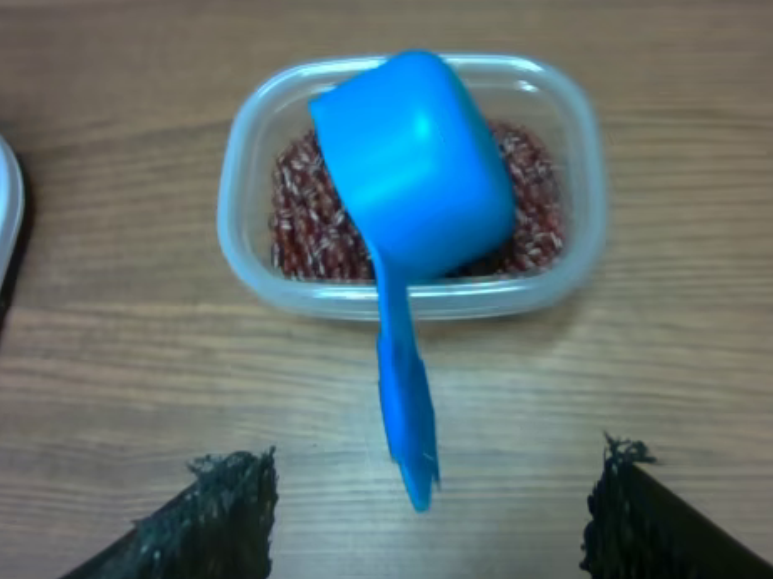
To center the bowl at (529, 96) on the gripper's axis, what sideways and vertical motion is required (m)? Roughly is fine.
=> 0.04 m right, 0.05 m up
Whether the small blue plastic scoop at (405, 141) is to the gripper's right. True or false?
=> false
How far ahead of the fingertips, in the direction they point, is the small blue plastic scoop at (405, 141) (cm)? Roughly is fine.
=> 11 cm
